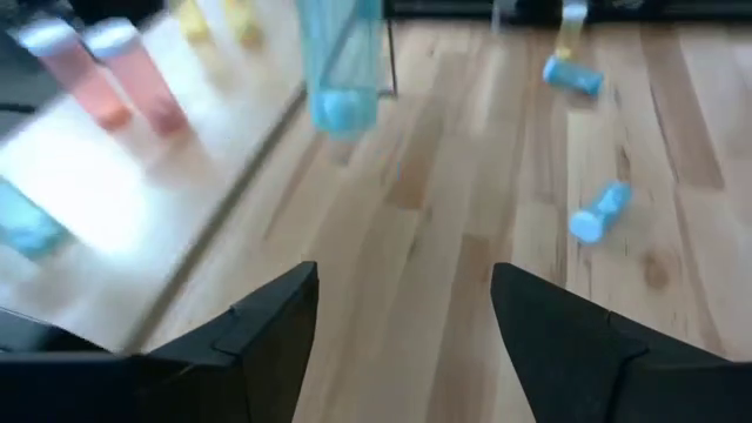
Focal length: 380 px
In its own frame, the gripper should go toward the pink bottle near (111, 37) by 15.8 cm to the left and 7.7 cm up.
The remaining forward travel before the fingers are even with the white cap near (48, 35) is 14.7 cm.
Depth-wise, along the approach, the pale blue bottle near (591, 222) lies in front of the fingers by 19.1 cm.
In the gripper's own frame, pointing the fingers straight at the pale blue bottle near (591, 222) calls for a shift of 16.2 cm to the right and 5.6 cm down.
